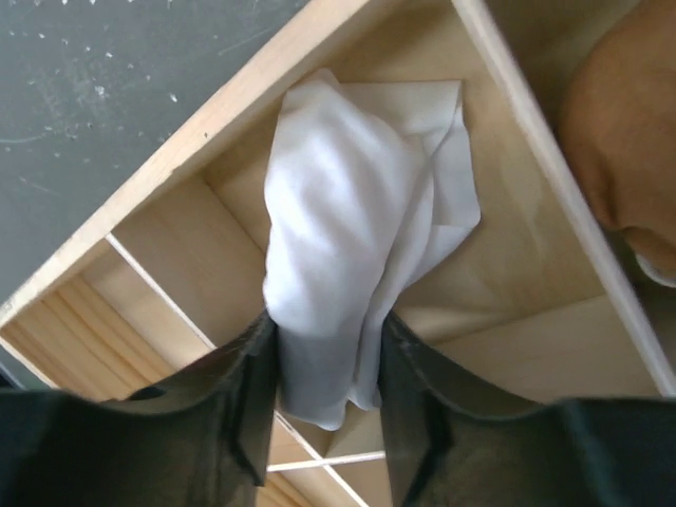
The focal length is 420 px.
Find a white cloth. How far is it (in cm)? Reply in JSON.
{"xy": [372, 201], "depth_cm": 10.3}
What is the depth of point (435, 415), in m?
0.06
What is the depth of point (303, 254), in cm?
10.5
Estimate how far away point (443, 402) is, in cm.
6.6
